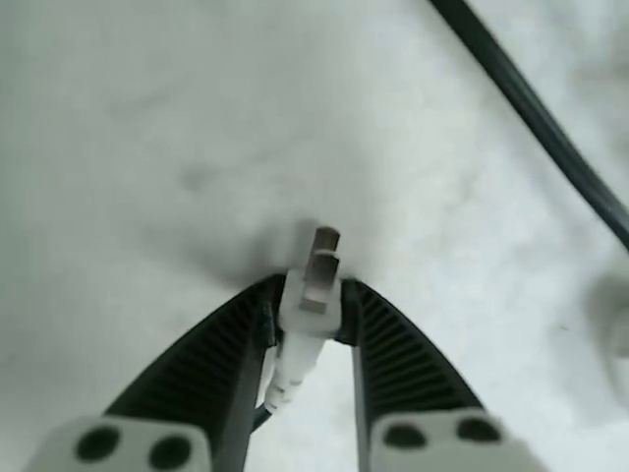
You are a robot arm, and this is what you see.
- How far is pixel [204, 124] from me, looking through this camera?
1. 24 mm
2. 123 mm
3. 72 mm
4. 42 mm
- 2. 123 mm
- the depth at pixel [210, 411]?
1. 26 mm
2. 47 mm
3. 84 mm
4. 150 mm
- 3. 84 mm
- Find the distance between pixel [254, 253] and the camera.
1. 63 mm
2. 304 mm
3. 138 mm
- 3. 138 mm
